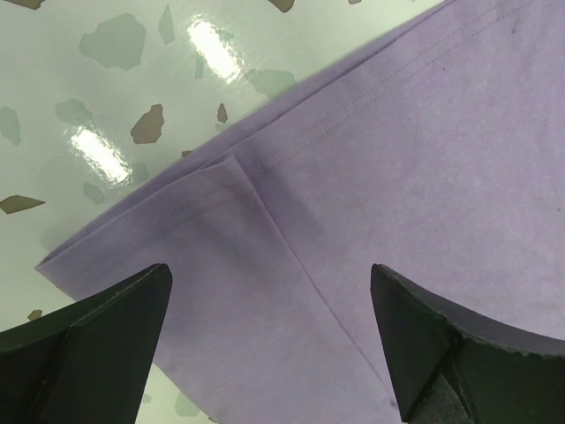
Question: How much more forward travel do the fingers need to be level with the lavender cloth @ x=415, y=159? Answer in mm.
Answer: 70 mm

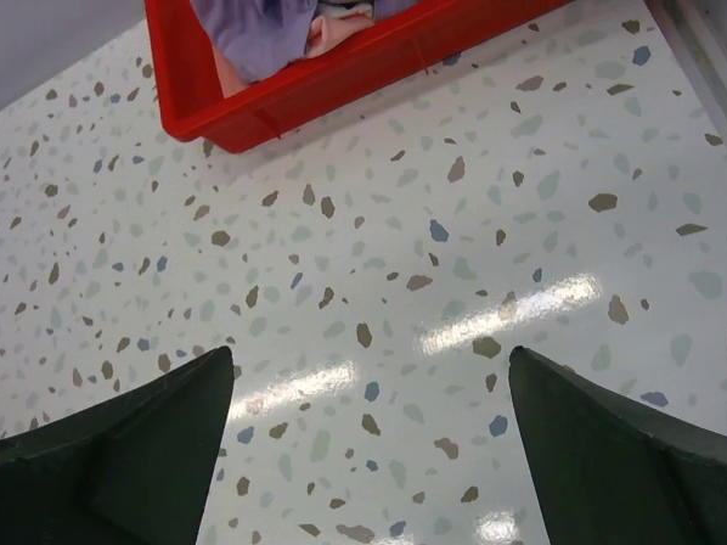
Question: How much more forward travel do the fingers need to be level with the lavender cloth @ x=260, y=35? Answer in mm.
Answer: 351 mm

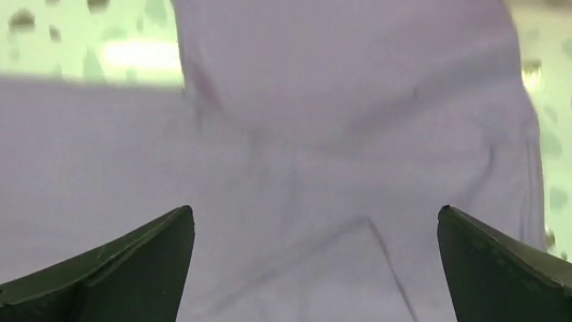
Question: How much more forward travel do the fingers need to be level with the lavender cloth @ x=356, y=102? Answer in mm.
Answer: 122 mm

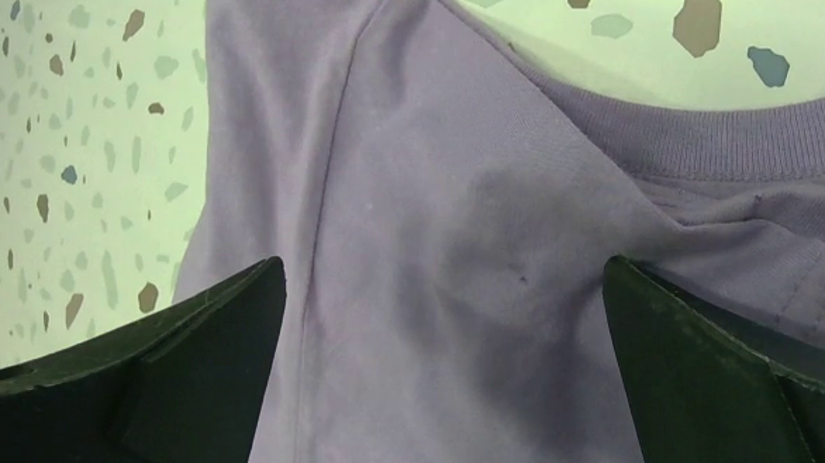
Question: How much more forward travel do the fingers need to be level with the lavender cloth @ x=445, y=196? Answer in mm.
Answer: 31 mm

